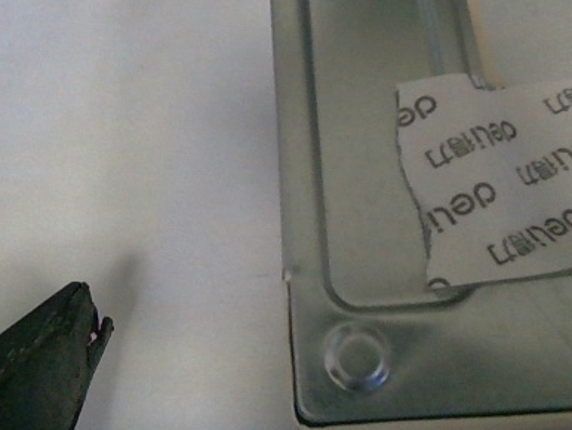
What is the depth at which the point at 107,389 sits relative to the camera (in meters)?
0.111

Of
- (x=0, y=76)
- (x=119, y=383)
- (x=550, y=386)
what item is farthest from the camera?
(x=0, y=76)

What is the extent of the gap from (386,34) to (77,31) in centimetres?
9.1

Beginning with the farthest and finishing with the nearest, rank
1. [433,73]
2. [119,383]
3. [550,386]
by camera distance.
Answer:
[119,383], [433,73], [550,386]

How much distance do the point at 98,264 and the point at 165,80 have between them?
4.7cm

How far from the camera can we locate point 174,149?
0.131 m

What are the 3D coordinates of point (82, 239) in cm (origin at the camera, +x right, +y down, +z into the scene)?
(-4.3, 0.5, 12.4)

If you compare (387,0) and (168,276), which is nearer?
(387,0)

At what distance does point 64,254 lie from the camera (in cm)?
12.3

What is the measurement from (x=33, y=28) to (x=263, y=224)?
82 mm

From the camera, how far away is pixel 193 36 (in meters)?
0.144

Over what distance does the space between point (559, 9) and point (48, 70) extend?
0.125m

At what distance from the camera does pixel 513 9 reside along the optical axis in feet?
0.466

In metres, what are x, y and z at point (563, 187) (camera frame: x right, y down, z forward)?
(0.036, -0.004, 0.077)

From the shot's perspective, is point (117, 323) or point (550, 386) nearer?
point (550, 386)

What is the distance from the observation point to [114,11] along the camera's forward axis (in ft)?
0.489

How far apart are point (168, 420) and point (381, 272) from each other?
0.186ft

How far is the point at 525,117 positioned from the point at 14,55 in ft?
0.401

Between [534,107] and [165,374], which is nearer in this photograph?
[534,107]

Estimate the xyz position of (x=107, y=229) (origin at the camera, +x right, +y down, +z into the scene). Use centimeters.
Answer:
(-3.8, 0.3, 12.5)

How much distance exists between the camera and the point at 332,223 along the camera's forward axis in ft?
0.255

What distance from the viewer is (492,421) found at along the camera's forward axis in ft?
0.217

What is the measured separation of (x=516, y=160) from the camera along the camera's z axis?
0.261 feet
